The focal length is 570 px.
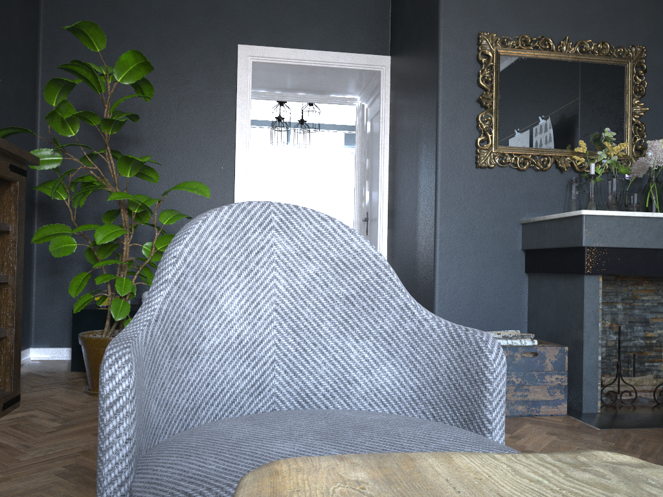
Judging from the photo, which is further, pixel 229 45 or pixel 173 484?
pixel 229 45

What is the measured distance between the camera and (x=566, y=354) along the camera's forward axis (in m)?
2.70

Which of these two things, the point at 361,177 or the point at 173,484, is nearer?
the point at 173,484

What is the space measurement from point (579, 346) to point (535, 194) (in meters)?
0.96

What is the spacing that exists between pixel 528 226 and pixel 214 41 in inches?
102

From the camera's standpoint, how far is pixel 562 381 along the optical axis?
2.69 m

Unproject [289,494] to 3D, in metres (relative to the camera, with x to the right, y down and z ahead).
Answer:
(-0.02, 0.14, 0.34)

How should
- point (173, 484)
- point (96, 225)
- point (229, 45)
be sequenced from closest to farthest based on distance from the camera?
point (173, 484)
point (96, 225)
point (229, 45)

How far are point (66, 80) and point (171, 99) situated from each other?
1256 millimetres

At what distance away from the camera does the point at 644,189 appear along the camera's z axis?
129 inches

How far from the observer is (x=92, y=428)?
235 cm

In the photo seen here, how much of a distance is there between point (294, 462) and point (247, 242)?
2.42 ft

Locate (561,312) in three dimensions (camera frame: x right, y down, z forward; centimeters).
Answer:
(118, 28, 295)

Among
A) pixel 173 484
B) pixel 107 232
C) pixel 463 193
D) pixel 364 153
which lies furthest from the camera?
pixel 364 153

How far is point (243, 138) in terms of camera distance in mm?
4157

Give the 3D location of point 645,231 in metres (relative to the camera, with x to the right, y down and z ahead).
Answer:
(1.51, -0.12, 2.75)

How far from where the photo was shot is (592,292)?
9.05 ft

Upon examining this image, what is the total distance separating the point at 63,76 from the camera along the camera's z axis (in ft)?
13.2

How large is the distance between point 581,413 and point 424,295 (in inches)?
41.5

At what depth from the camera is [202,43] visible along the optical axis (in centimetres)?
416

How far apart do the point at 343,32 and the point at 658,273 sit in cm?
278

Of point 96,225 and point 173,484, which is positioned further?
point 96,225

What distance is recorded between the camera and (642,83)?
11.1 feet
